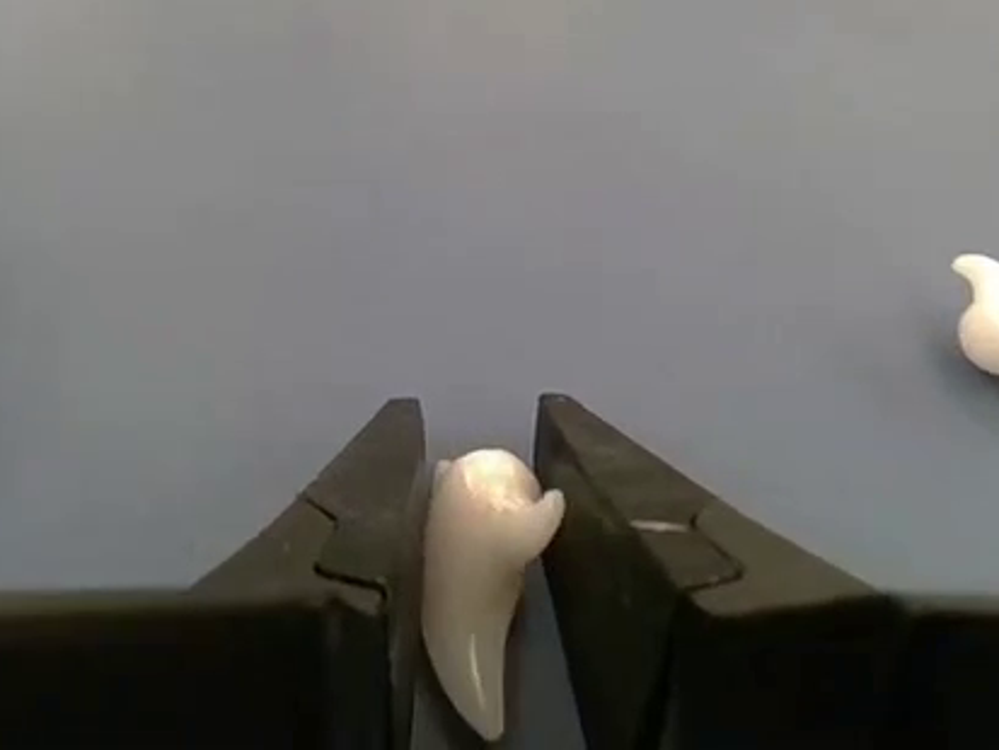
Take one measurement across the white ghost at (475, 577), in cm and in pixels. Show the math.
True size ~ 2.9 cm
Endpoints: (444, 692), (509, 454)
Apparent size = sqrt((509 - 444)**2 + (692 - 454)**2) = 247 px
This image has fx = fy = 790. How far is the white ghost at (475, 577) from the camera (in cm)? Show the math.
Depth = focal length * true size / apparent size = 790 * 2.9 / 247 = 9.3 cm
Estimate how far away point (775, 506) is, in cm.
11.2
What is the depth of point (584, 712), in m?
0.090
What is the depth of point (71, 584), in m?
0.104
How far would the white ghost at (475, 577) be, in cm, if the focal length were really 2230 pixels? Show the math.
Depth = focal length * true size / apparent size = 2230 * 2.9 / 247 = 26.2 cm
